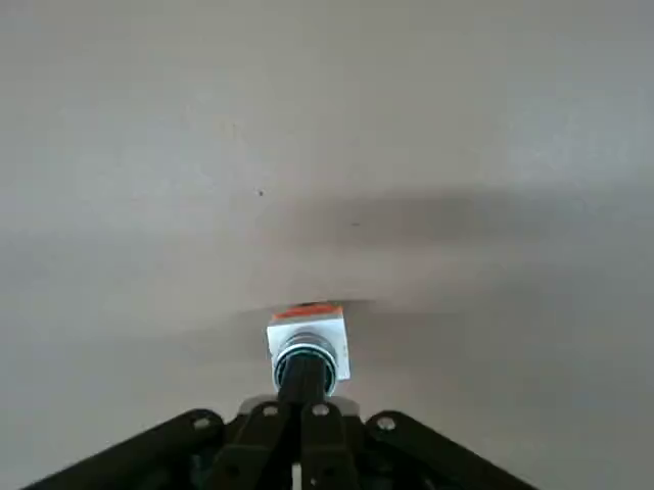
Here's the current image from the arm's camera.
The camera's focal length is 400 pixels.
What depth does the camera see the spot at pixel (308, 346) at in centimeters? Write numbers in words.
Seventeen centimetres

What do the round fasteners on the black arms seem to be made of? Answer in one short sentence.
They seem to be made of metal.

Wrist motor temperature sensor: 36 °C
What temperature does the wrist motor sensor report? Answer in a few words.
36 °C

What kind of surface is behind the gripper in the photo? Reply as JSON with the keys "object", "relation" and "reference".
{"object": "plain pale surface", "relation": "behind", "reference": "gripper"}

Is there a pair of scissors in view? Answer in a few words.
No, there isn't.

